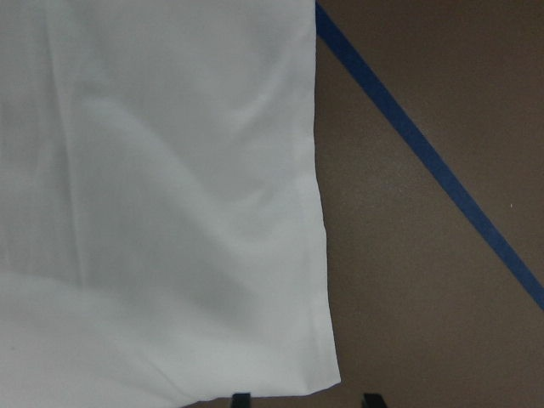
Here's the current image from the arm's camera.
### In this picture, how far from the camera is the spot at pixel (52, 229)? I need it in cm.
Somewhere near 19.8 cm.

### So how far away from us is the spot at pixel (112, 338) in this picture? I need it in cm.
Close to 21.3 cm.

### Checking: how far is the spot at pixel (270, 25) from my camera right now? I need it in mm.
About 198 mm from the camera.

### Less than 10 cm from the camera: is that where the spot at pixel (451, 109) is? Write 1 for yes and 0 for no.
0

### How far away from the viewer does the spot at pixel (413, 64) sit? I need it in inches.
It's roughly 8.4 in from the lens.

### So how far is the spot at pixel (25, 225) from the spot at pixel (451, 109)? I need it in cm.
Around 23.6 cm, point to point.

